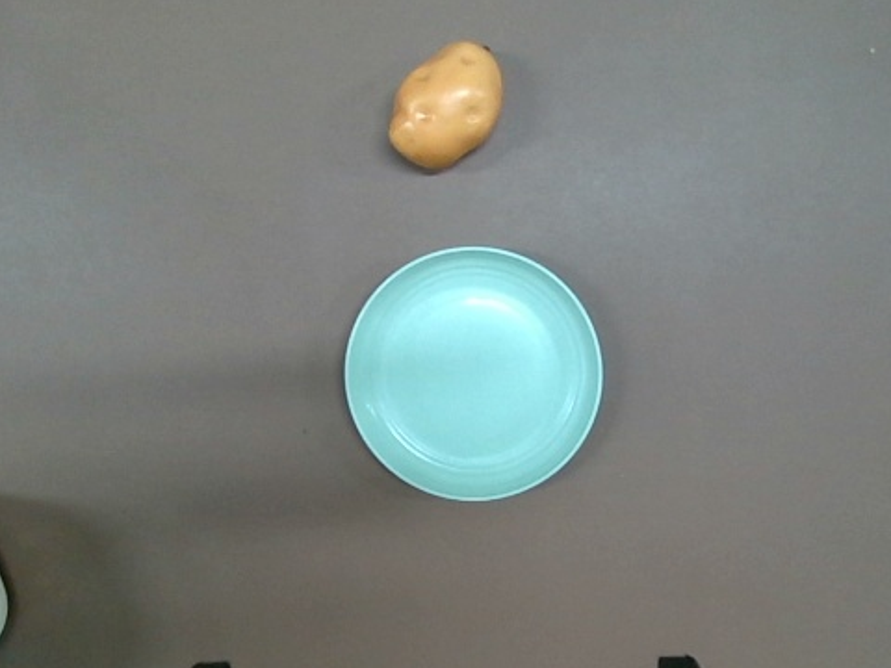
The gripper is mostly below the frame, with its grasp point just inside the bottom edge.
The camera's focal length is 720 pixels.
Input: Check whether the potato sits less than 40 inches away from the jaw tips. Answer in JSON.
Output: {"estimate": true}
Input: Check whether the green plate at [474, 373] sits less than 10 inches away from the jaw tips. Answer in JSON.
Output: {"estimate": false}
